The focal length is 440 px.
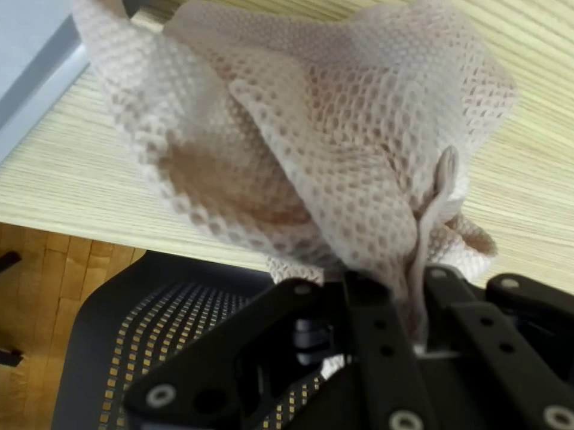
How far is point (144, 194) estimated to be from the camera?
0.987 ft

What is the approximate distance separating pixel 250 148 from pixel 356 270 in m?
0.05

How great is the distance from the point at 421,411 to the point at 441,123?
0.317 ft

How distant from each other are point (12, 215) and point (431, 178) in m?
0.29

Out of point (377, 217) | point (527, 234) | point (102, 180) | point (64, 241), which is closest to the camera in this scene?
point (377, 217)

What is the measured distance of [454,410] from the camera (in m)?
0.08

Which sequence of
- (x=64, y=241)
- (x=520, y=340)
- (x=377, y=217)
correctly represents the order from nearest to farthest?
(x=520, y=340)
(x=377, y=217)
(x=64, y=241)

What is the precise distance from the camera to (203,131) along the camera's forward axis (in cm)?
13.2

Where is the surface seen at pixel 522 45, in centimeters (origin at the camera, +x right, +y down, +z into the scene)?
(14.0, -10.1, 25.6)

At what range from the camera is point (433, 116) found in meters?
0.14

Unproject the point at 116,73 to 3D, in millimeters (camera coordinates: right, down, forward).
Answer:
(-52, -43, 135)

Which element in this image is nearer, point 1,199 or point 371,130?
point 371,130

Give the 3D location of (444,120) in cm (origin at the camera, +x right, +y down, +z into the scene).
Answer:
(5.1, -3.1, 14.1)

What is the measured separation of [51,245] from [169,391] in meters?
1.37

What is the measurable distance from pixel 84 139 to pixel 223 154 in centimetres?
17.6

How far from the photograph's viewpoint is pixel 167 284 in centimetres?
61.1

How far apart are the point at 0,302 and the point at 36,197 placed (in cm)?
138.0

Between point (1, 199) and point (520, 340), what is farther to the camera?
point (1, 199)

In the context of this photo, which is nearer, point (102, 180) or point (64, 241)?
point (102, 180)

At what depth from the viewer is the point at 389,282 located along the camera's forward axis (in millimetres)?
123

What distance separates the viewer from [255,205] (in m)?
0.13

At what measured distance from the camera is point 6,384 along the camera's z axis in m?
1.71

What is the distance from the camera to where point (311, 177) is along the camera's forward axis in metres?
0.12
